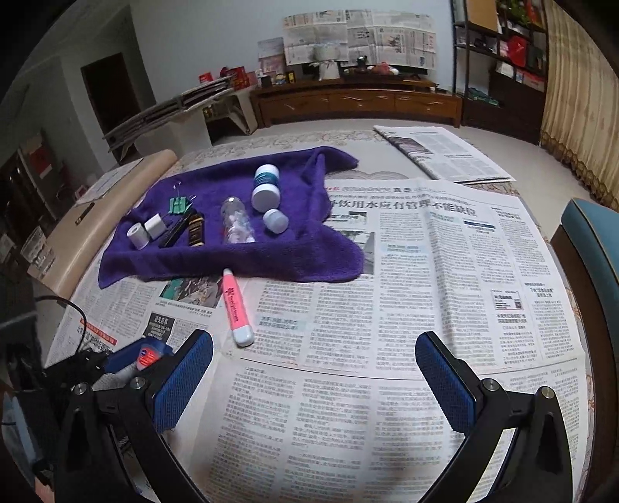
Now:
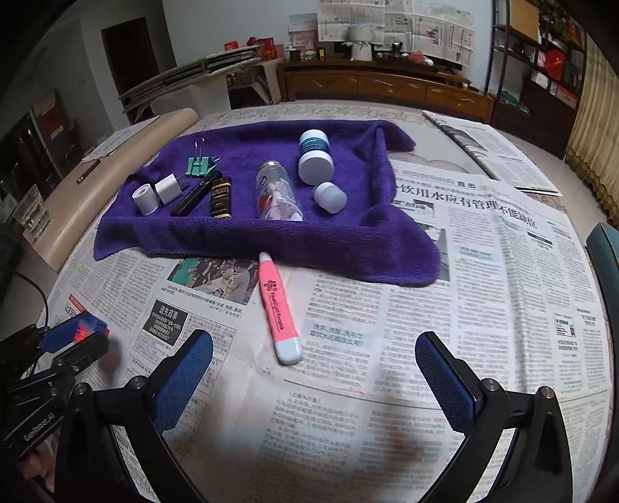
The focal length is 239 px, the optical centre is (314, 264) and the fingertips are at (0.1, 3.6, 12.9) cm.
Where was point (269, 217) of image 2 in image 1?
[228, 242]
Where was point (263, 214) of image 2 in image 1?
[224, 240]
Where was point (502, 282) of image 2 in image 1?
[428, 269]
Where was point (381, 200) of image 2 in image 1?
[308, 218]
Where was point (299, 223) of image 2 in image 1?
[245, 244]
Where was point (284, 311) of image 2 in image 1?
[239, 308]
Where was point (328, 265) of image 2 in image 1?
[272, 273]
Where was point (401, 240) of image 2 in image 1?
[323, 247]
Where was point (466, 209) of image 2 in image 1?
[398, 211]
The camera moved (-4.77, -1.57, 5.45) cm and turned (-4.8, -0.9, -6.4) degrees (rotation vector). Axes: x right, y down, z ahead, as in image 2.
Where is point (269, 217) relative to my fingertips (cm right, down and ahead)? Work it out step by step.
Same point in image 1: (228, 242)
Lens distortion: too large to triangulate
Estimated depth ≈ 17.9 cm
Right of the camera ≈ -3.5 cm
Down from the camera ≈ -3.6 cm
Offset = (right, down, depth) − fingertips = (-3.5, -3.6, 17.9) − (0.1, 3.6, 12.9) = (-3.6, -7.2, 5.0) cm
Between the fingers? no
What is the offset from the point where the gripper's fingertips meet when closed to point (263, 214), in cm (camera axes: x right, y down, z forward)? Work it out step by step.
Same point in image 1: (224, 240)
Lens distortion: too large to triangulate
Estimated depth ≈ 18.5 cm
Right of the camera ≈ -4.1 cm
Down from the camera ≈ -4.0 cm
Offset = (right, down, depth) − fingertips = (-4.1, -4.0, 18.5) − (0.1, 3.6, 12.9) = (-4.2, -7.6, 5.6) cm
Between the fingers? no
